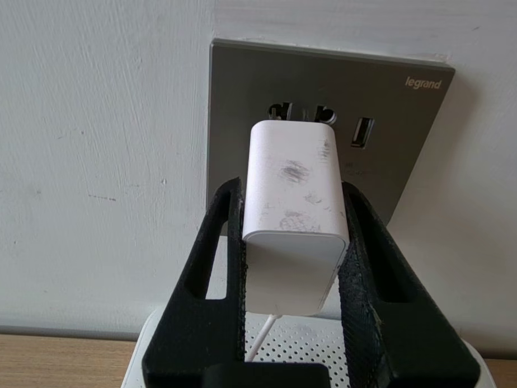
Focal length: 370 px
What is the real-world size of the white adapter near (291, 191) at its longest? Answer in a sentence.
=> The physical length of the white adapter near (291, 191) comes to roughly 0.066 m.
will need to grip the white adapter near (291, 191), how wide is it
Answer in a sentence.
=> The white adapter near (291, 191) has a width of 0.028 m.
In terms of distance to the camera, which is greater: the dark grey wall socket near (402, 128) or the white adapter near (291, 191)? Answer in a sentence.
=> Given the dark grey wall socket near (402, 128) and the white adapter near (291, 191), the farther one from the lens is the dark grey wall socket.
